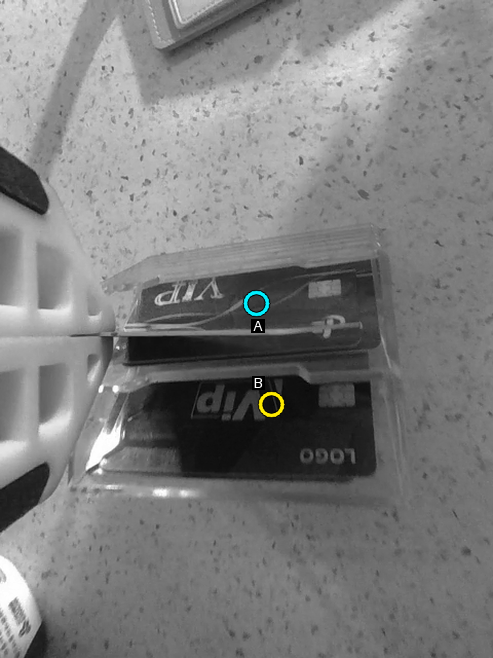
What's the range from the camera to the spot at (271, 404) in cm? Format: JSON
{"answer_cm": 12.4}
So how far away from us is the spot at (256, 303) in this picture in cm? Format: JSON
{"answer_cm": 13.7}
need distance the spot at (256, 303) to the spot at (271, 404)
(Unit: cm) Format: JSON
{"answer_cm": 3.5}
